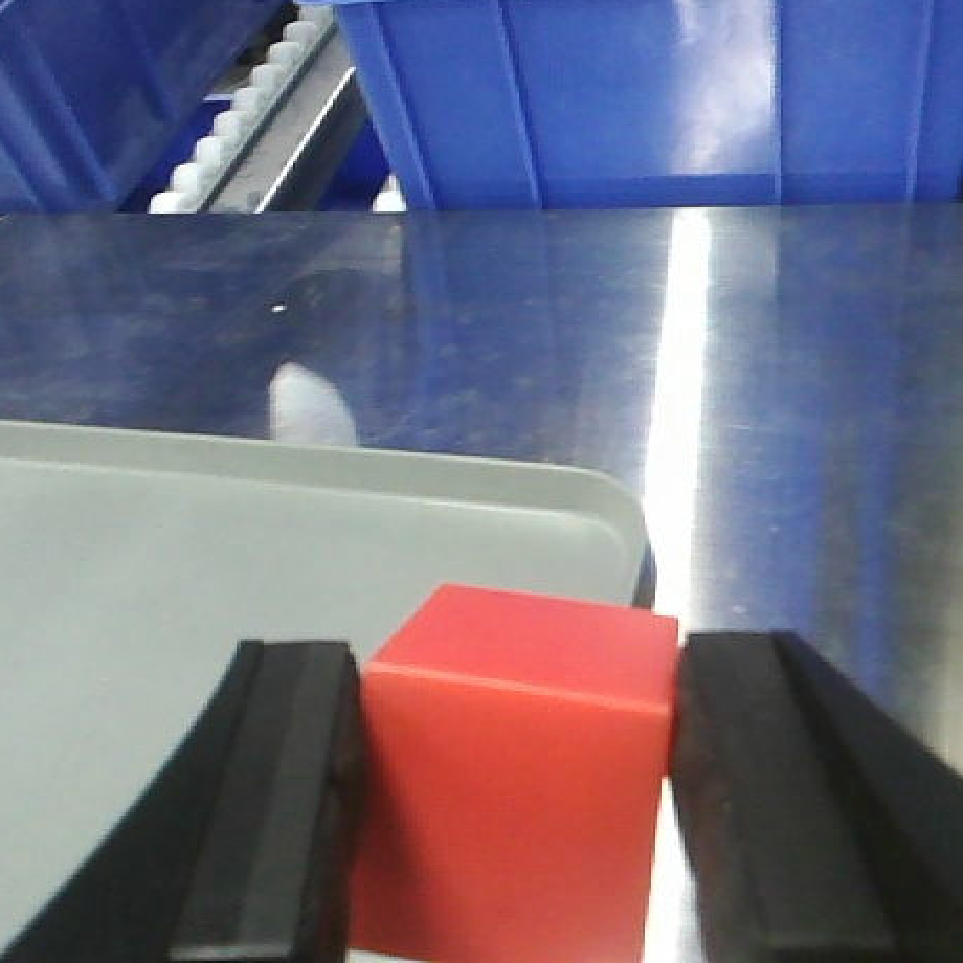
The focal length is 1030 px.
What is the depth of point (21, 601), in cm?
39.6
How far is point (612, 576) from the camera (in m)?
0.374
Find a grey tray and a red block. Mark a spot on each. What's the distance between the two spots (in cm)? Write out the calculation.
Grey tray: at (162, 585), depth ≈ 39.5 cm
Red block: at (509, 807), depth ≈ 10.6 cm
Gap in the image plane ≈ 13.5 cm
Depth gap = 39.5 - 10.6 = 28.9 cm
Distance = sqrt(gap in the image plane^2 + depth gap^2) = sqrt(13.5^2 + 28.9^2) = 31.9 cm
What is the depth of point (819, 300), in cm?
47.8
